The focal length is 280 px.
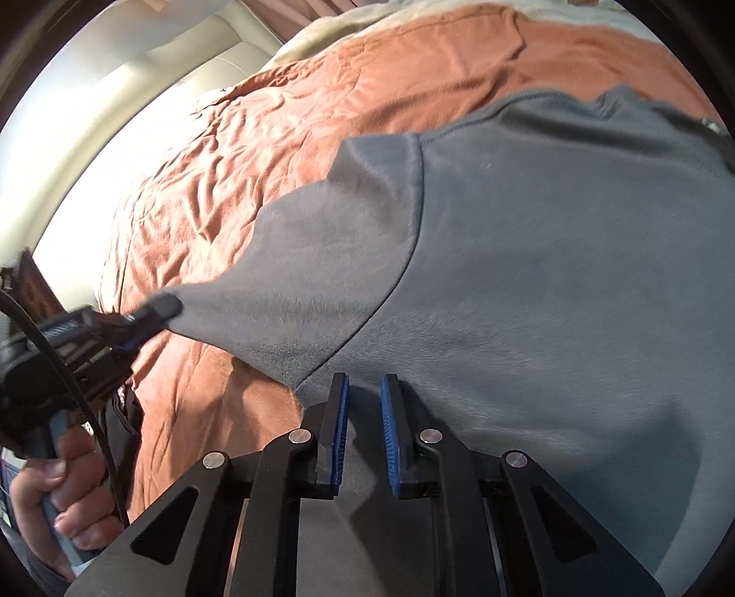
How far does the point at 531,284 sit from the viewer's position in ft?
0.394

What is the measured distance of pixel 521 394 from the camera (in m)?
0.108

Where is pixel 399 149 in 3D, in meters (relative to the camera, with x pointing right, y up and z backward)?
(0.024, 0.115, -0.181)

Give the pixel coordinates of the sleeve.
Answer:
[321,256]

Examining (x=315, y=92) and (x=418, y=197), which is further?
(x=315, y=92)

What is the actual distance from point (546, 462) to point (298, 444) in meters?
0.094

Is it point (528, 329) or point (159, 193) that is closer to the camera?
point (528, 329)

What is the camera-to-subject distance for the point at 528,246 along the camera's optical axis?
0.125 m

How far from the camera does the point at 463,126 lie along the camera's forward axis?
0.164 meters

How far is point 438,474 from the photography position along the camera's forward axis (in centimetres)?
6.7

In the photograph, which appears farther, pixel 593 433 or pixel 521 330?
pixel 521 330

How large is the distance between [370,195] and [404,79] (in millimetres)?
247

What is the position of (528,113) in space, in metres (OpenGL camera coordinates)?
(0.102, 0.125, -0.130)

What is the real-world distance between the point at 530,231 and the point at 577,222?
0.027 meters

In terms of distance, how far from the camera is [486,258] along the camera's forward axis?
13.3 centimetres

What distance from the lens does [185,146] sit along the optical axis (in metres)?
0.432

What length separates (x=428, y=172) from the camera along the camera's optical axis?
0.168 m

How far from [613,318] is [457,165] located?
125 mm
